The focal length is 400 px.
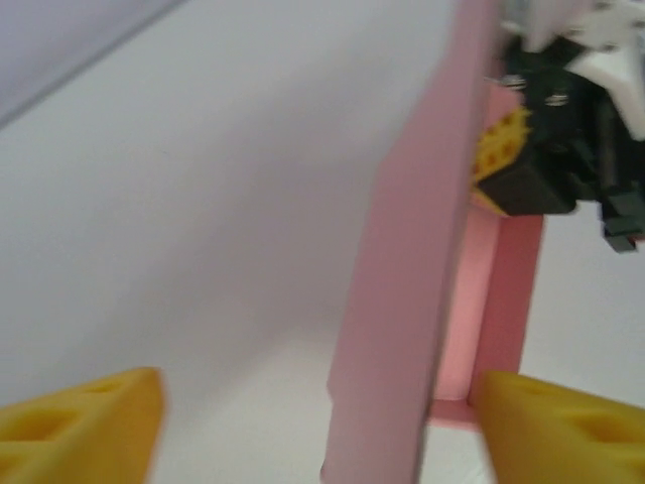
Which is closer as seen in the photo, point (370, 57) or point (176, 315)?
point (176, 315)

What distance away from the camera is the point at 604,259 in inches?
13.80

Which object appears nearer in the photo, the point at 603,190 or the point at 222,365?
the point at 603,190

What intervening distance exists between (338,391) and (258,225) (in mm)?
170

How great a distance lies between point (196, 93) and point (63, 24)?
192mm

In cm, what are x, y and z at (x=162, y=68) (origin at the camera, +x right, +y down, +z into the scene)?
(-18.5, -20.5, 46.3)

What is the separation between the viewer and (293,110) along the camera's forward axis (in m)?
0.43

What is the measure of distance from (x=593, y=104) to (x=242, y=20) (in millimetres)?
437

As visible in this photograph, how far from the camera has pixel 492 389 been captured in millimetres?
87

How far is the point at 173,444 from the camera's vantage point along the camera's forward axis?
12.56 inches

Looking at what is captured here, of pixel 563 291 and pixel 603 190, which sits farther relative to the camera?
pixel 563 291

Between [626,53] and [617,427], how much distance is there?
149 mm

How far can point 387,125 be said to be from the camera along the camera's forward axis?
1.389 ft

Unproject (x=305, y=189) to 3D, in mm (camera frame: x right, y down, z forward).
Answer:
(-13, -53, 399)

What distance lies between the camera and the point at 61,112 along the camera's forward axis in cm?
44.4

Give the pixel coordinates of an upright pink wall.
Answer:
[404, 303]

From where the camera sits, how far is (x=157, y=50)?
47.2cm

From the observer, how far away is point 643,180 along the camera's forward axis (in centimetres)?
16.5
